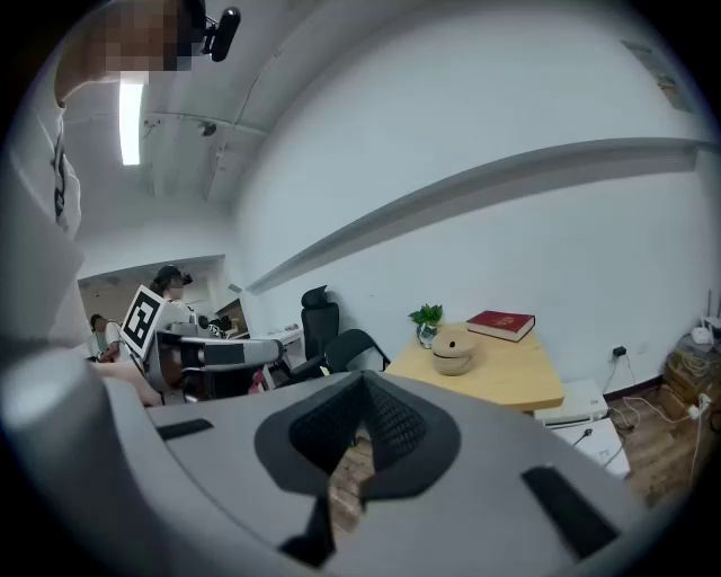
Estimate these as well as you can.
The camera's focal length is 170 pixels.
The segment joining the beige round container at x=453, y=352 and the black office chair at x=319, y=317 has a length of 112.3 centimetres.
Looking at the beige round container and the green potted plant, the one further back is the green potted plant.
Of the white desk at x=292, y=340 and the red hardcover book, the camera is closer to the red hardcover book.
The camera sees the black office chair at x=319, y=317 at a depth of 141.2 centimetres.
